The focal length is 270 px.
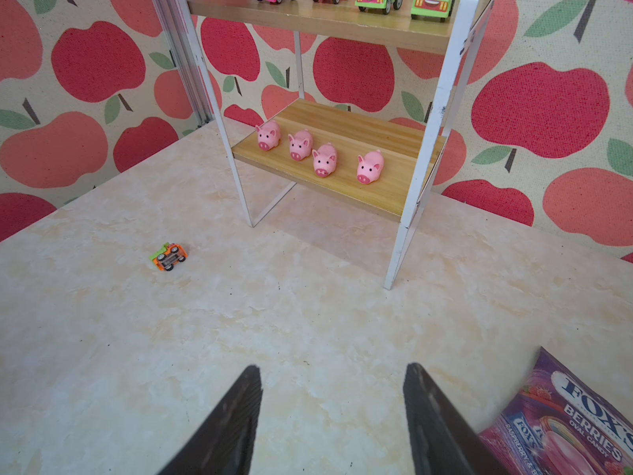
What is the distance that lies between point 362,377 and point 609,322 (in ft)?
1.261

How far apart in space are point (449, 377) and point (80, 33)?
0.902 meters

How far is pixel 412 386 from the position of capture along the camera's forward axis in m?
0.086

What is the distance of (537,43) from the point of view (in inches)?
14.25

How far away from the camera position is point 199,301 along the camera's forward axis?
443mm

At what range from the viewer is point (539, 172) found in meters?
0.460

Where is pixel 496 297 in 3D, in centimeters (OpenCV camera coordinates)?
(29.2, 9.0, 41.6)

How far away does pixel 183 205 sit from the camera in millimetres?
585

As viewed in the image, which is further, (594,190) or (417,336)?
(594,190)

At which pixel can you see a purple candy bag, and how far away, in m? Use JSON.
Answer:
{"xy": [573, 415], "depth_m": 0.291}

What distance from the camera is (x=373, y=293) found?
434mm

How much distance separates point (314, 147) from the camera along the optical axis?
414mm

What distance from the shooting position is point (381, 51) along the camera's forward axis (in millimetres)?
482

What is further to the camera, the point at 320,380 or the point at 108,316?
the point at 108,316

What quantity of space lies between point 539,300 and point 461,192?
24.6 cm

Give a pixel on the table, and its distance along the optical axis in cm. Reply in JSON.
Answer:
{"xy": [319, 308], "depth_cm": 42.5}

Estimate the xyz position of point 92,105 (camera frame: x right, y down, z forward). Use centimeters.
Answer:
(-50.9, -28.2, 62.7)

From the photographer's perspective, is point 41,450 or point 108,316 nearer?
point 41,450

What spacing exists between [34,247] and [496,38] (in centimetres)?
87.3
